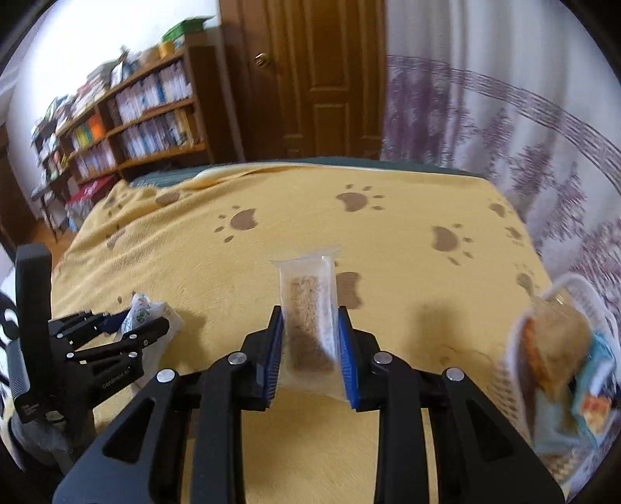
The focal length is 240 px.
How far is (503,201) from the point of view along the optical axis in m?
0.293

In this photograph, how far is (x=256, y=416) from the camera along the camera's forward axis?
6.00 inches

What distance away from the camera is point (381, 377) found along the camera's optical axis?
0.068 meters

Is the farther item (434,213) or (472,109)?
(472,109)

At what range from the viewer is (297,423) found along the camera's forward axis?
0.148 m

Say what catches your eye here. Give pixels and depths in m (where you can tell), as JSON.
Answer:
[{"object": "white basket", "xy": [516, 372]}, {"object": "bookshelf", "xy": [148, 116], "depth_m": 0.915}, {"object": "yellow paw-print blanket", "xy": [233, 252], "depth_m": 0.270}, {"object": "purple-patterned curtain", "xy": [485, 136], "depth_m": 0.396}, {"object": "wooden door", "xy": [322, 78], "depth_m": 0.920}, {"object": "brown cereal bar", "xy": [309, 310], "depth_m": 0.110}]

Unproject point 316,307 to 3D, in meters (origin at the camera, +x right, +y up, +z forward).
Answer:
(0.004, -0.025, 0.110)

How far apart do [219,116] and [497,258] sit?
1.295 metres

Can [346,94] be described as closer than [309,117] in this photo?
Yes

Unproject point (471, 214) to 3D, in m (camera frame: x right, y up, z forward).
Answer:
(0.233, 0.055, 0.278)

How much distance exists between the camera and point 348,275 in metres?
0.236

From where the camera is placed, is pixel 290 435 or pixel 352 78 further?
pixel 352 78

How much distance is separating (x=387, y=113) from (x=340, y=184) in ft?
2.298

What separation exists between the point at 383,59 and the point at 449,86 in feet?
1.578

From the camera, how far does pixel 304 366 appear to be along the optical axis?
105 mm

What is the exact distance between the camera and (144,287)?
0.789 ft

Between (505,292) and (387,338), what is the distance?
0.510ft

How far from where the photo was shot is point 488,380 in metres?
0.143
